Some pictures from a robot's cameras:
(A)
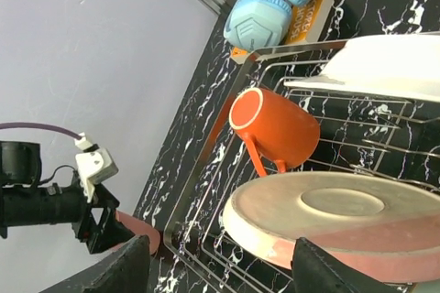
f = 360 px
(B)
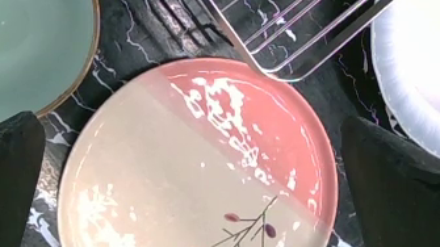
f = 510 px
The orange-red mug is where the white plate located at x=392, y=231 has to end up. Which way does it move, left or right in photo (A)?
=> left
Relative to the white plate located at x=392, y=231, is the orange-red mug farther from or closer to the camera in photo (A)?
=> farther
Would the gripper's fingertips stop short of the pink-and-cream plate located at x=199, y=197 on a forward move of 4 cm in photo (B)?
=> Yes.
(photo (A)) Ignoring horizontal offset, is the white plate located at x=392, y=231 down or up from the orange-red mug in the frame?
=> down
